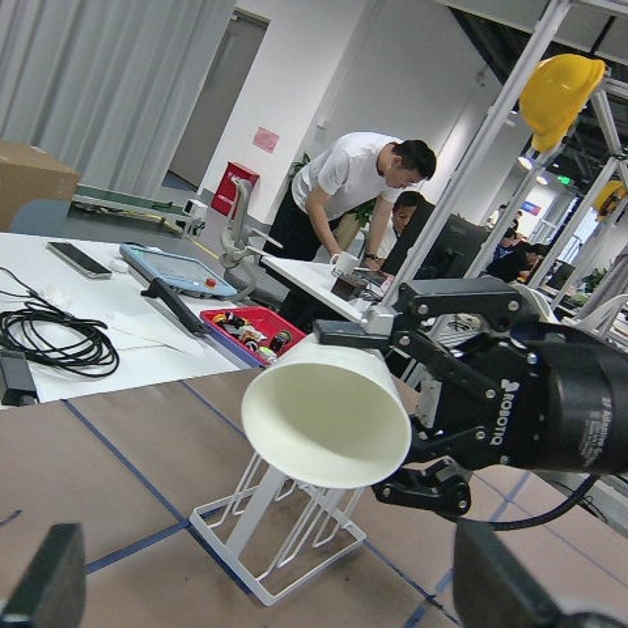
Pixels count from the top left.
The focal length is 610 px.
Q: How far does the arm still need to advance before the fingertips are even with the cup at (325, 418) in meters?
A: 0.174
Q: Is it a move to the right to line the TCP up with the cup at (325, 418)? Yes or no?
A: yes
